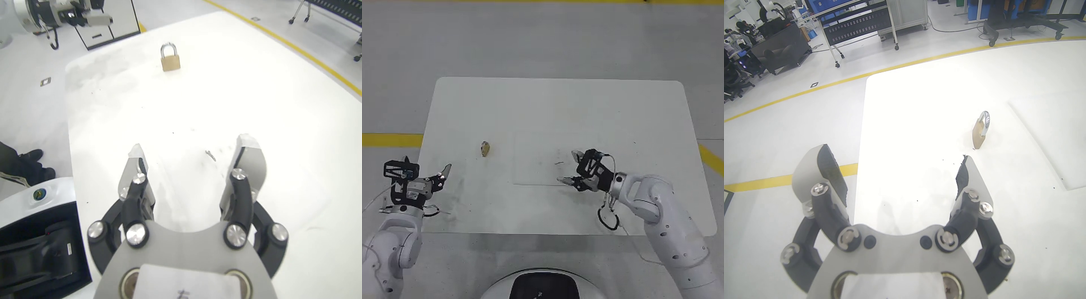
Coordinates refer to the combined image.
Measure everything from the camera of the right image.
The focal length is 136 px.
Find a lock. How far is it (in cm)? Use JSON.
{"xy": [979, 135], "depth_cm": 23.2}
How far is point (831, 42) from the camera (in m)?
2.016
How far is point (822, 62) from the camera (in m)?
2.563
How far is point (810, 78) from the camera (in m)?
2.274
